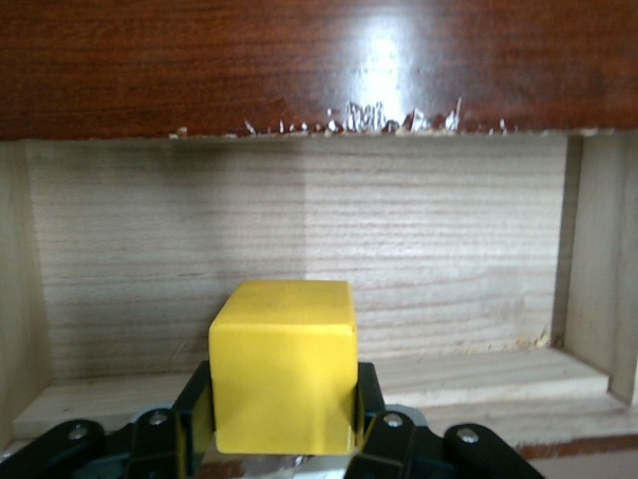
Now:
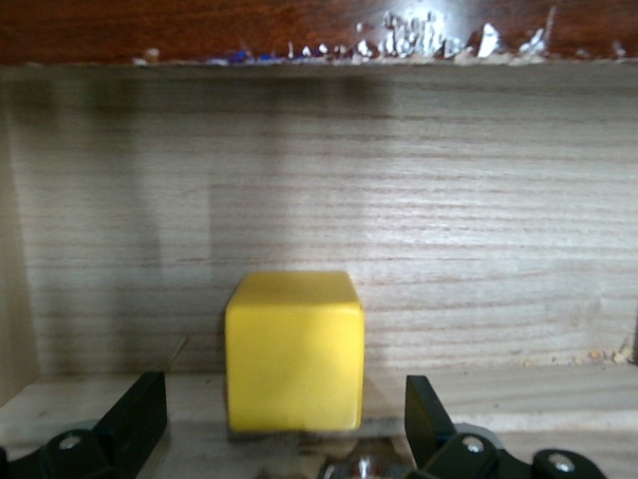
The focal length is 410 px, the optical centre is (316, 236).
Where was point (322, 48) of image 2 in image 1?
[304, 125]
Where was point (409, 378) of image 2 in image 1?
on the gripper
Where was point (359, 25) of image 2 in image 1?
[329, 111]
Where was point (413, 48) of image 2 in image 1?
[367, 125]
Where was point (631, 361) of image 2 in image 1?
[549, 345]
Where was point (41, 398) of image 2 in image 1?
[61, 398]
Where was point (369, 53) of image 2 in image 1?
[336, 129]
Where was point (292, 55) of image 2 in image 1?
[282, 130]
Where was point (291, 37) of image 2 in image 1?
[281, 118]
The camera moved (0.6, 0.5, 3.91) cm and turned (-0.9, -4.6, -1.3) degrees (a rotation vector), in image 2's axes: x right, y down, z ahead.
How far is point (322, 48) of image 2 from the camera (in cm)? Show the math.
Match in image 1: (304, 125)
Lens distortion: small
Corrected for the turn = (304, 125) rotated by (0.9, 4.6, 1.3) degrees = (340, 118)
Disparity in y = 118 − 48 = 70 px
Pixels from centre = 118 − 236 = -118 px
Depth = (focal length × move down − pixels from centre × move ahead) / disparity = (410 × 0.5 − (-118) × 3.91) / 70 = (205 − (-461.38)) / 70 = 666.38 / 70 = 9.5 cm
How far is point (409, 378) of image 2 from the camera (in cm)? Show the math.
Match in image 1: it moves with the camera, so can't triangulate
Depth ≈ 14.3 cm
